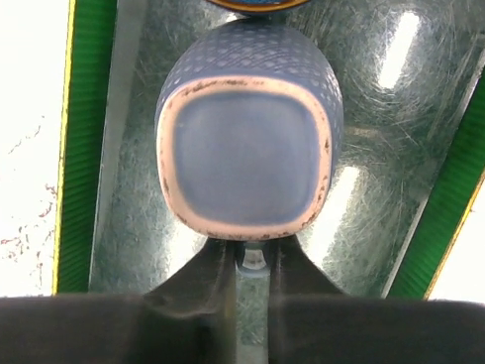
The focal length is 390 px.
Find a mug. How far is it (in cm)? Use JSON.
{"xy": [249, 114], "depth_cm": 8.9}
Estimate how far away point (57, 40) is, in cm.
17.1
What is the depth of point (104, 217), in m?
0.199
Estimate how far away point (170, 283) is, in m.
0.086
